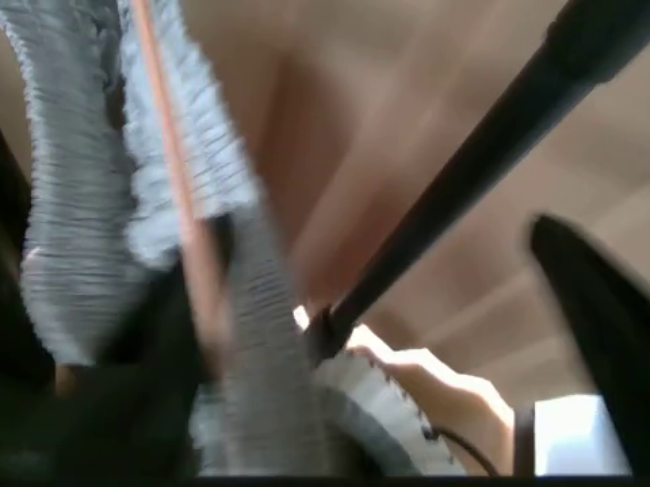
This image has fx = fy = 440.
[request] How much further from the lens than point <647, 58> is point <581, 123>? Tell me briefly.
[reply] 0.075 m behind.
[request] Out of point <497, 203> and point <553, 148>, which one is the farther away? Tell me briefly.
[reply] It would be point <497, 203>.
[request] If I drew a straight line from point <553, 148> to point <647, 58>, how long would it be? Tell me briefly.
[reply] Close to 0.128 m.
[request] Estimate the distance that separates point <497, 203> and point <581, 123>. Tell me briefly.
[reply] About 0.164 m apart.
